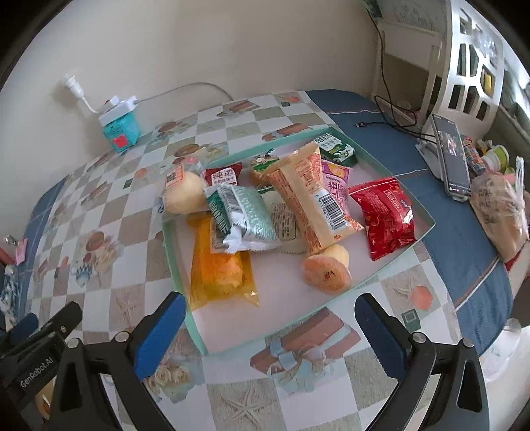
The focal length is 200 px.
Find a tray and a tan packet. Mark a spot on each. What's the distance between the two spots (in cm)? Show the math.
Tray: at (221, 325), depth ≈ 18.3 cm
Tan packet: at (297, 177), depth ≈ 17.7 cm
Offset across the image ≈ 15.8 cm
Depth offset = 18.3 - 17.7 = 0.6 cm
Total distance = √(offset across the image² + depth offset²) = √(15.8² + 0.6²) = 15.8 cm
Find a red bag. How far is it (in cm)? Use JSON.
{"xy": [387, 210], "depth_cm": 19.0}
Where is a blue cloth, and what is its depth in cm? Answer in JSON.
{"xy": [396, 152], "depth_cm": 30.7}
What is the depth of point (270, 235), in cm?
19.4
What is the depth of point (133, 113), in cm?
39.5
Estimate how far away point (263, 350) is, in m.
0.168
